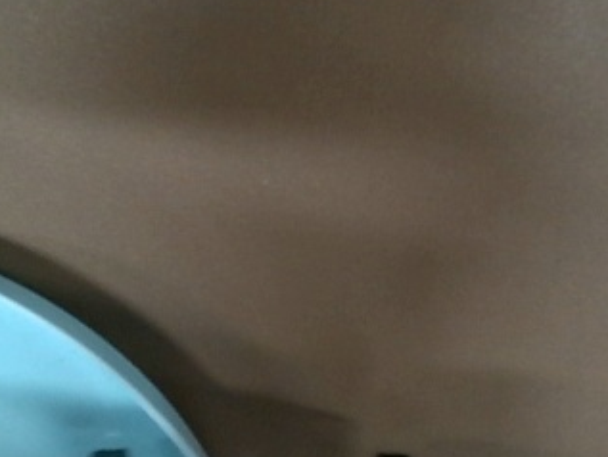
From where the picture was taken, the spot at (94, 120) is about five inches away.
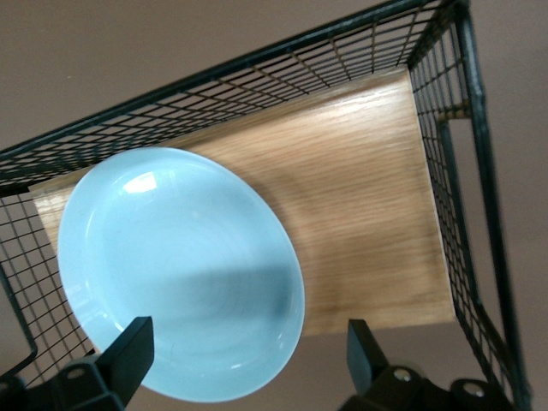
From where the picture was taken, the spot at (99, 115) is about five inches away.
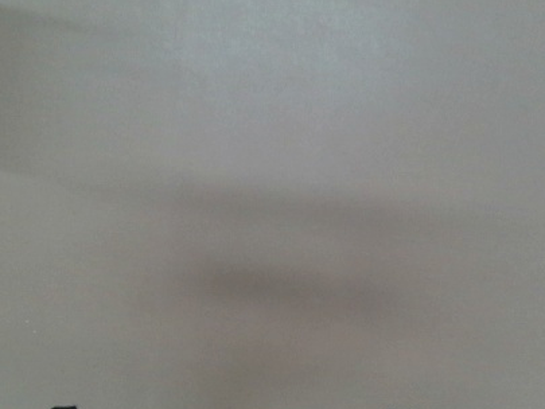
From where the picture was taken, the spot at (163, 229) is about twenty-three inches away.
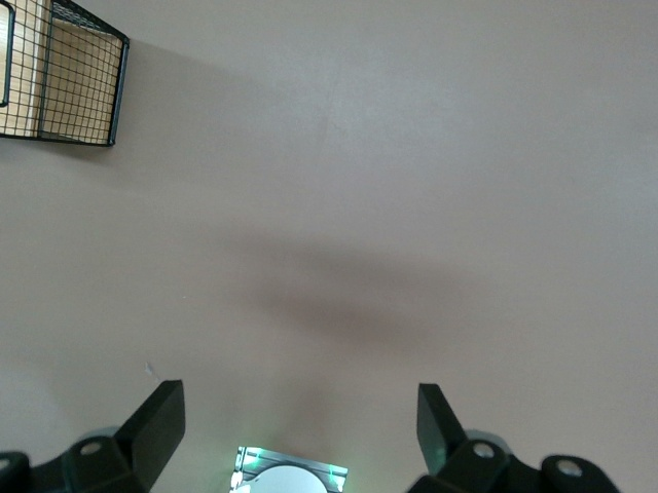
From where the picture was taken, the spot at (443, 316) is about twenty-five inches away.
